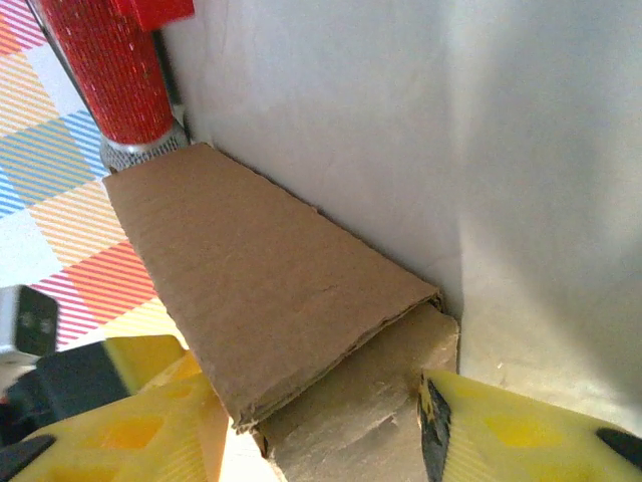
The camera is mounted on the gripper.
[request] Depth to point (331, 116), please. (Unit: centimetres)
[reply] Roughly 9.6 centimetres from the viewpoint.
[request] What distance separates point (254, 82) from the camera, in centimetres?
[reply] 12.4 centimetres or so.
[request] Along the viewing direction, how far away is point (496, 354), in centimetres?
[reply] I'd estimate 8.6 centimetres.
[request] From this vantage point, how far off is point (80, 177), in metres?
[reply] Depth: 0.507 metres.
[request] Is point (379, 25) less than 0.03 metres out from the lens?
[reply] no
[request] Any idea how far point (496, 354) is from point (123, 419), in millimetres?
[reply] Roughly 76 millimetres.
